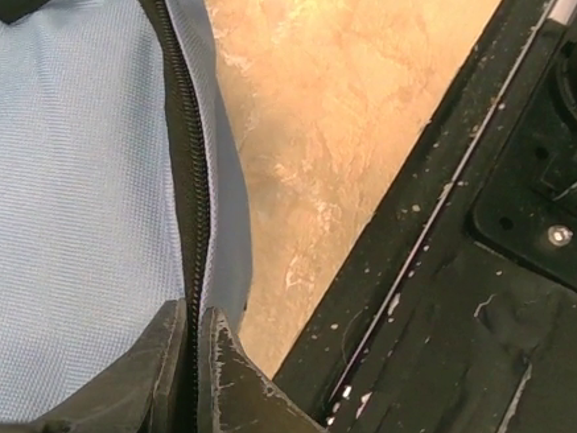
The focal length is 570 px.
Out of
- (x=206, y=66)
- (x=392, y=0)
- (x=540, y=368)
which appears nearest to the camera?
(x=206, y=66)

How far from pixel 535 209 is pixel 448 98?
69 millimetres

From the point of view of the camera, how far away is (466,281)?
263 millimetres

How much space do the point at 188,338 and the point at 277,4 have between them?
23.1 centimetres

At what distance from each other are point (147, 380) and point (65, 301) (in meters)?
0.09

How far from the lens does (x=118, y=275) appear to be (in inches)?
6.65

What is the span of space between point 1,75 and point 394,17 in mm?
203

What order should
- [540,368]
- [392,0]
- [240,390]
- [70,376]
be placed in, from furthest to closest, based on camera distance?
1. [392,0]
2. [540,368]
3. [70,376]
4. [240,390]

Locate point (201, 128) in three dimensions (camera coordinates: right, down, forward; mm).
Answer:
(-28, -28, 179)

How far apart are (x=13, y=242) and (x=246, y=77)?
15.4 centimetres

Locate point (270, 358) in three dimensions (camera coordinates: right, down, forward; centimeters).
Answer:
(-0.9, 6.1, 24.6)

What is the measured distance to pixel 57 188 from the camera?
173 mm

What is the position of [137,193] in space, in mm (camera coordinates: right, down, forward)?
(-48, -7, 177)

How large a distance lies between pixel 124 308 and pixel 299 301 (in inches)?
4.07

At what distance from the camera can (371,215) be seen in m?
0.27

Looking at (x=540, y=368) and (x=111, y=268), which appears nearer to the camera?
(x=111, y=268)

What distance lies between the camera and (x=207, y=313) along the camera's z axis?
5.27 inches

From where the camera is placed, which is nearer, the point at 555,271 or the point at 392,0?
the point at 555,271

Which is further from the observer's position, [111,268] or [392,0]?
[392,0]

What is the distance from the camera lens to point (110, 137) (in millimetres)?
180

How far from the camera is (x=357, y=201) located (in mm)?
273

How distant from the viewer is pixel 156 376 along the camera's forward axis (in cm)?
9.3

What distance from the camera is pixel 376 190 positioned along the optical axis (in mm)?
276
